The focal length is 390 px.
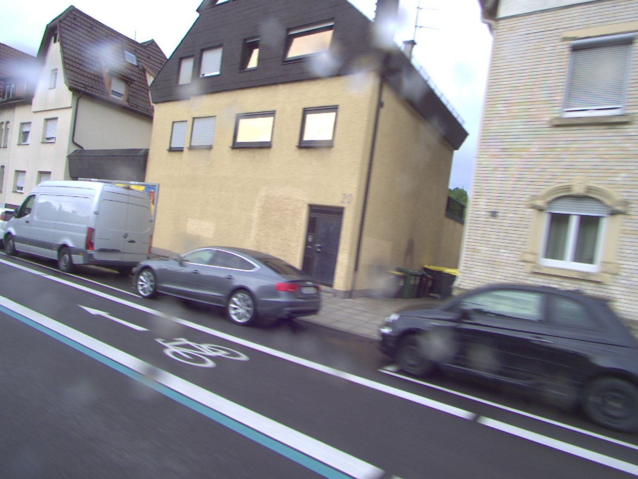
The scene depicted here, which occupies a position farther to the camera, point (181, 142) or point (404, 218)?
point (181, 142)

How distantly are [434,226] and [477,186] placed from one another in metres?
8.25

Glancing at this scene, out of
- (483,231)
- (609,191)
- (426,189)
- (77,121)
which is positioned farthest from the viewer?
(77,121)

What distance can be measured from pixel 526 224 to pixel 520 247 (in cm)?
53

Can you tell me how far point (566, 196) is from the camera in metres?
9.24

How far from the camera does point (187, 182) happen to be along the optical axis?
53.9 ft

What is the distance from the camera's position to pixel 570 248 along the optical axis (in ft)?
30.0

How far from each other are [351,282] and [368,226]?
1.88 meters

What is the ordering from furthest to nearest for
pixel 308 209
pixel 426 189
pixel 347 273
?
1. pixel 426 189
2. pixel 308 209
3. pixel 347 273

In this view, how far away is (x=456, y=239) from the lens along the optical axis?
71.3 feet

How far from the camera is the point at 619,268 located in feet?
27.8

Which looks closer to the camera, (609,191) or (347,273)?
(609,191)

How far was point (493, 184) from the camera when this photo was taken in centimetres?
993

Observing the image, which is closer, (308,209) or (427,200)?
(308,209)

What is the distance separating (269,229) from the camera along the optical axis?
13.8 m

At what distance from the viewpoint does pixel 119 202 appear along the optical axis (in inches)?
429

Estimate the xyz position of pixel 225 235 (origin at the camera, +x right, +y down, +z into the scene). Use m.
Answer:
(-3.55, -0.14, 14.91)

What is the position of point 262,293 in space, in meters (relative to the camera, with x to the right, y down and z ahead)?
(-1.06, 0.96, 7.26)

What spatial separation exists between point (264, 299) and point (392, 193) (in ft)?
26.7

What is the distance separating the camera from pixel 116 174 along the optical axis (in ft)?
64.8

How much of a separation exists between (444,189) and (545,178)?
9530mm

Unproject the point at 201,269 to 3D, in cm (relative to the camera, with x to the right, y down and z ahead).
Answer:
(-243, 60, 805)

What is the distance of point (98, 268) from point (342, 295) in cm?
689
